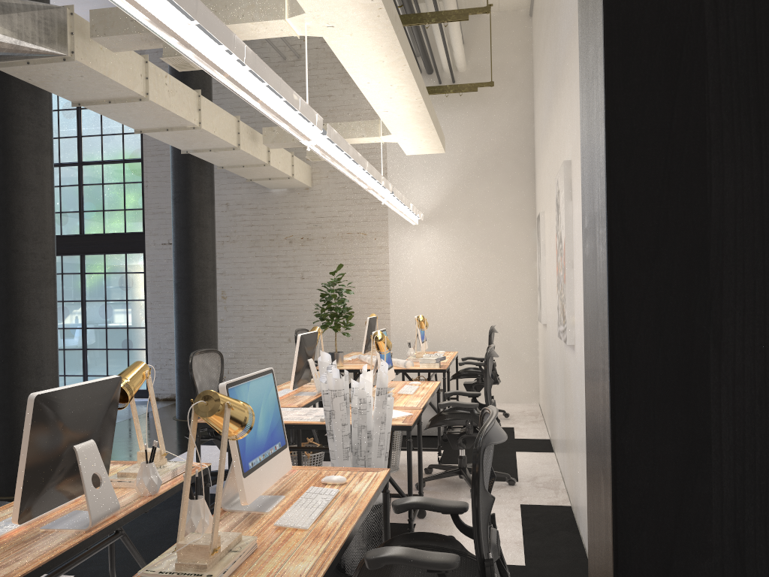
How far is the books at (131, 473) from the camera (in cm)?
286.6
